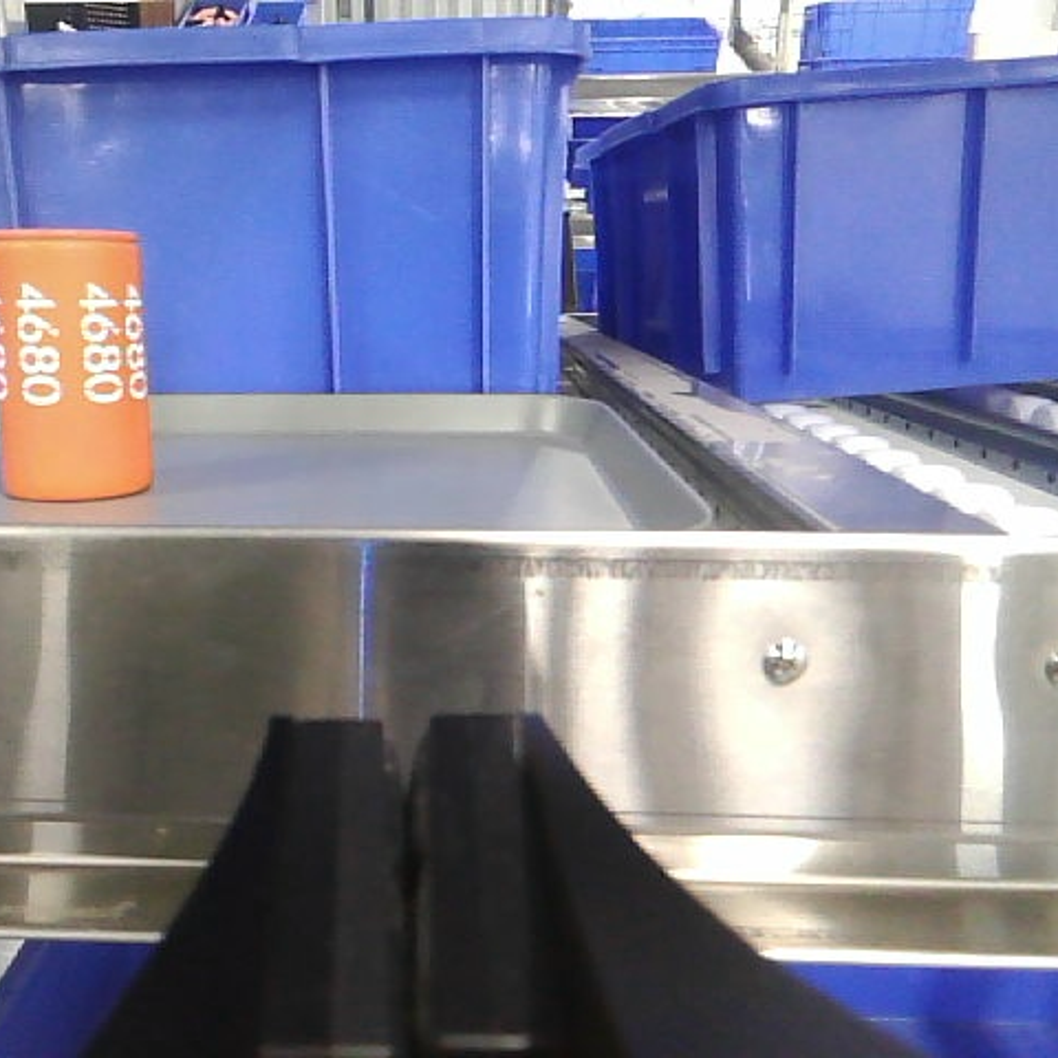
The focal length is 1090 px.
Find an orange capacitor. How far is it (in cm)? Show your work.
Pixel: (67, 364)
Edges: (62, 230), (77, 501)
Apparent size = sqrt((77 - 62)^2 + (501 - 230)^2) = 271 px
Physical size ≈ 8.2 cm
Distance from the camera = focal length * physical size / apparent size = 1090 * 8.2 / 271 = 33.0 cm
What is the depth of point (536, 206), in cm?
47.0
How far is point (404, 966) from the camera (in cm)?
7.9
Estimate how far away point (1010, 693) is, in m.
0.22
